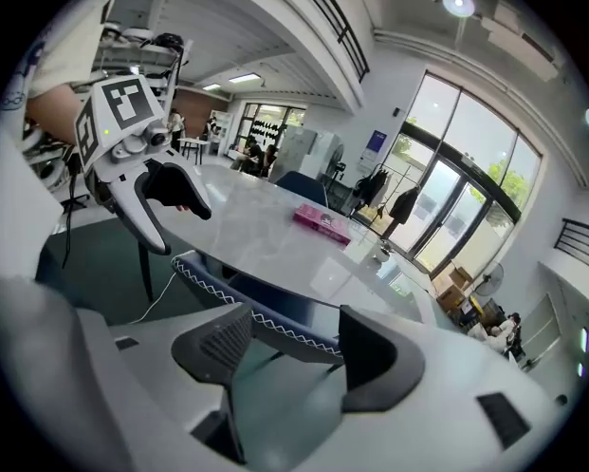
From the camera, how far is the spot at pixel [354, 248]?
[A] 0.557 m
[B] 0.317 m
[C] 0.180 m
A
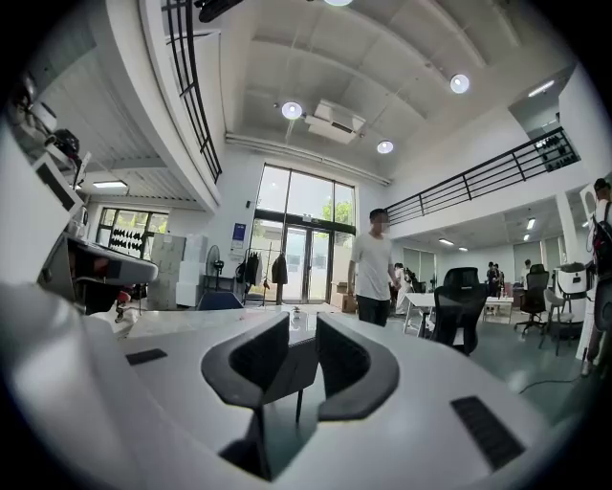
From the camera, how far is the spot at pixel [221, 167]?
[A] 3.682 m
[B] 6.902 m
A
